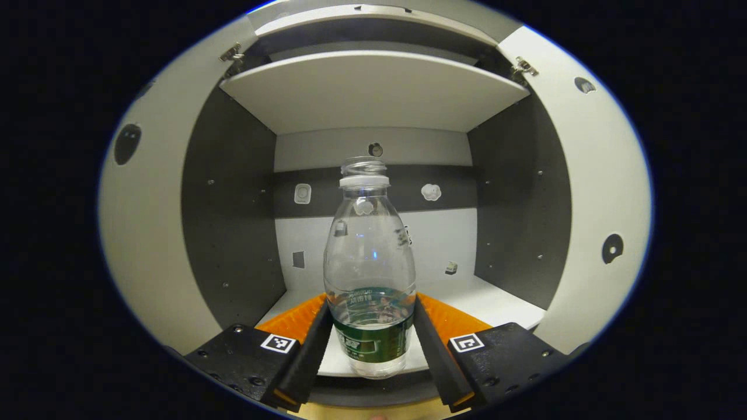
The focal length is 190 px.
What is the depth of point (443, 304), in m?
0.115
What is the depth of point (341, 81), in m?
0.218
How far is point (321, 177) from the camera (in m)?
0.395
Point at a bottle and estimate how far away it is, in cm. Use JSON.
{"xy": [370, 274], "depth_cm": 10.1}
